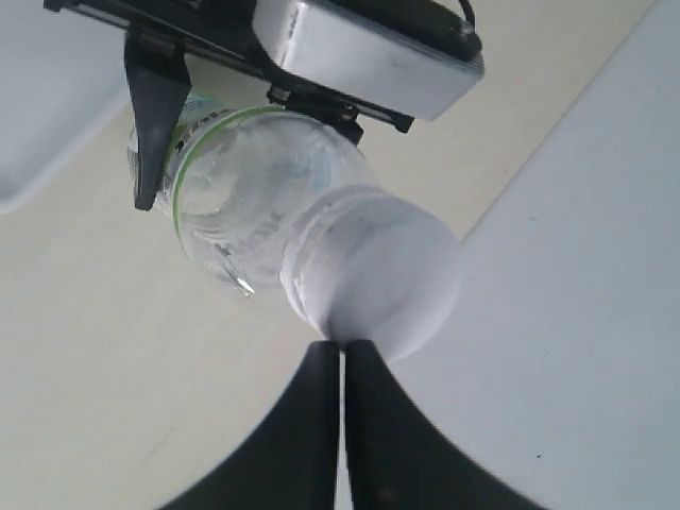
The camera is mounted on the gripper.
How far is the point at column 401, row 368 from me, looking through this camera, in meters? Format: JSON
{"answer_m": 0.463}
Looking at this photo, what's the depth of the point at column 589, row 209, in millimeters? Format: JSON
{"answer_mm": 421}
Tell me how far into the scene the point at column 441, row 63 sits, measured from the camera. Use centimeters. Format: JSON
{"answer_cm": 15.2}
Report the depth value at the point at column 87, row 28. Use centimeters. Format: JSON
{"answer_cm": 26.6}
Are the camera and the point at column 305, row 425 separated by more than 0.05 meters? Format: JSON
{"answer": true}
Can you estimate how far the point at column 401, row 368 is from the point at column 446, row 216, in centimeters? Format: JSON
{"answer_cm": 14.1}
